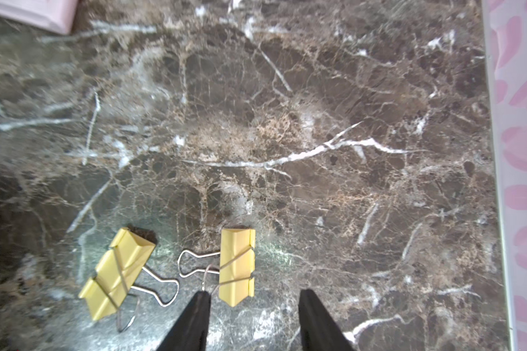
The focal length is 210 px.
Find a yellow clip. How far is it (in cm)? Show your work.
Location: (238, 240)
Endpoints: (219, 267), (254, 268)
Apparent span = √((254 − 219)² + (268 − 267)²) = 35 px
Real span ≈ 2.8 cm
Distance from the camera = focal length × real span / apparent span = 210 × 2.8 / 35 = 16.8 cm
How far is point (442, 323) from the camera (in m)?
0.22
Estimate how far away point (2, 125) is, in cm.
14.7
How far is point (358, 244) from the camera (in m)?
0.20
